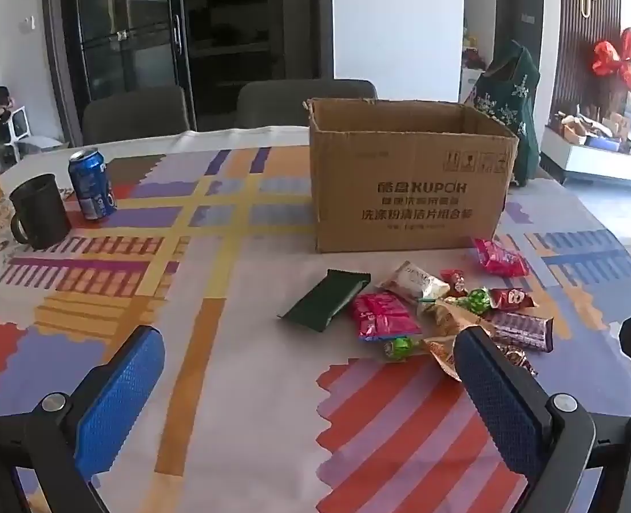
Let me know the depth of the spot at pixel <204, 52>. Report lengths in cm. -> 254.9 centimeters
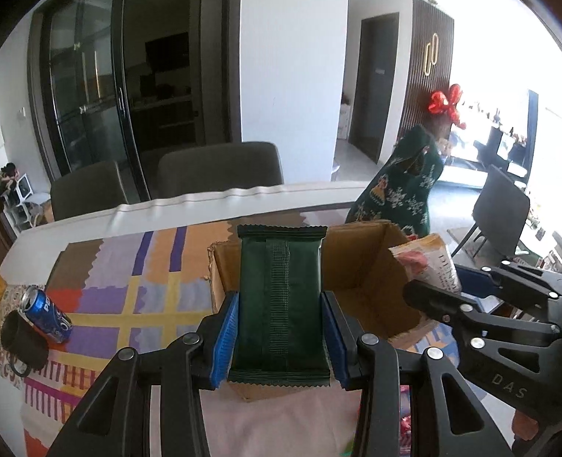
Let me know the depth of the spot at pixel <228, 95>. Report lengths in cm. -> 108.5 centimeters
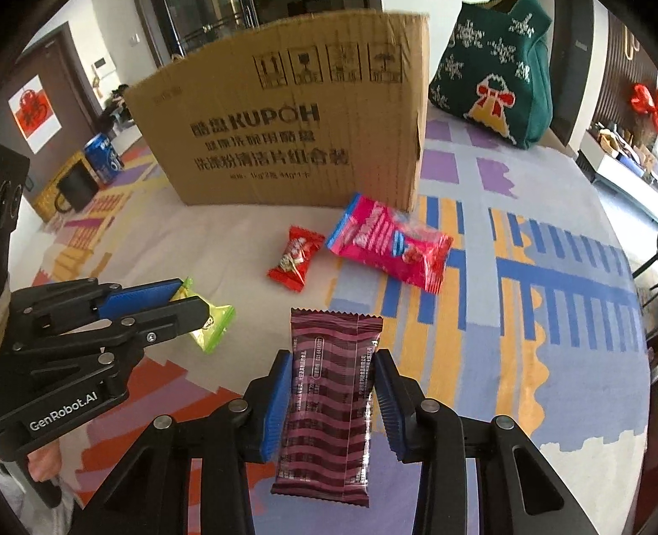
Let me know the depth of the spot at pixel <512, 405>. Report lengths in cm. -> 10.8 centimeters
